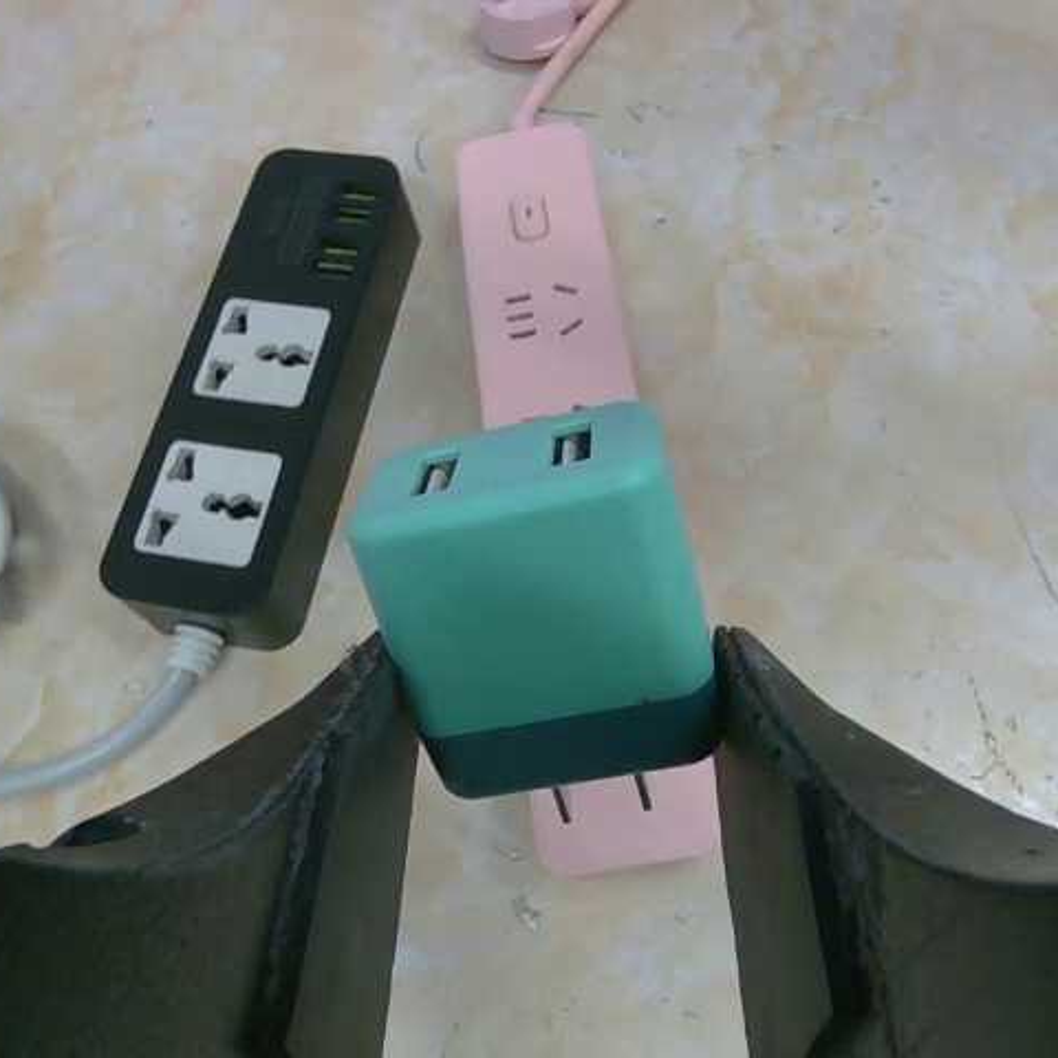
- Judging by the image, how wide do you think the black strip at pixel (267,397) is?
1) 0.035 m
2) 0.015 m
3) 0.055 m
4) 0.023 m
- 3
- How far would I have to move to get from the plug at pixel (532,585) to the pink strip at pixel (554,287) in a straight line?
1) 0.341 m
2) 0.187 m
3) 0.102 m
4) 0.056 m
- 2
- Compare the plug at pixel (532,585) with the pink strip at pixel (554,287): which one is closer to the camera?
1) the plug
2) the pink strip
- 1
